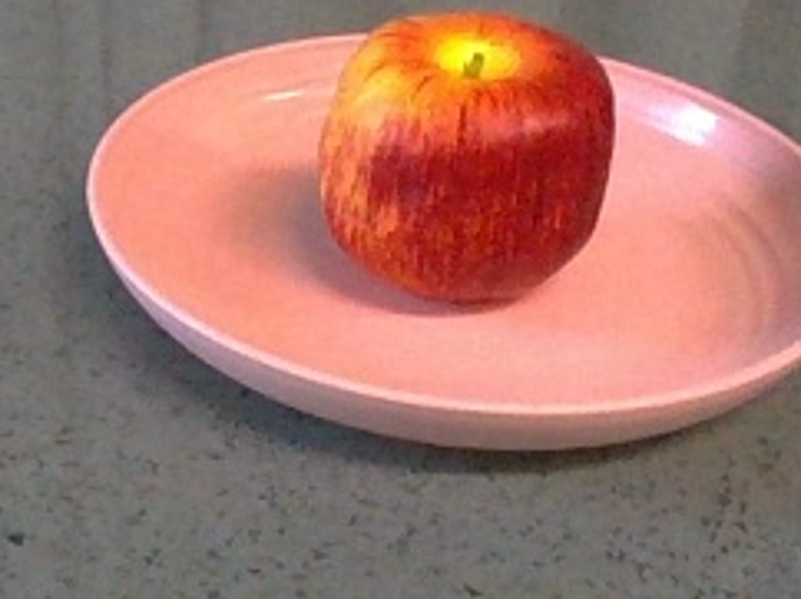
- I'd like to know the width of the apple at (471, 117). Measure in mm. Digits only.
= 67
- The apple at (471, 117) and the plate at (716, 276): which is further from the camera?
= plate
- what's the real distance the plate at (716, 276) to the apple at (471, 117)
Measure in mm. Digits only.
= 95
